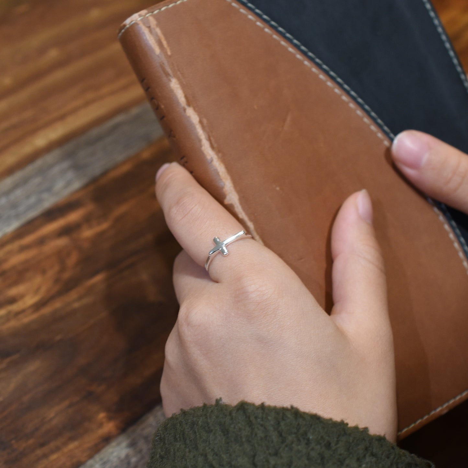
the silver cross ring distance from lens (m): 0.220
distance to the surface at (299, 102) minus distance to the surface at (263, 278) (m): 0.038
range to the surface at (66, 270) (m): 0.282
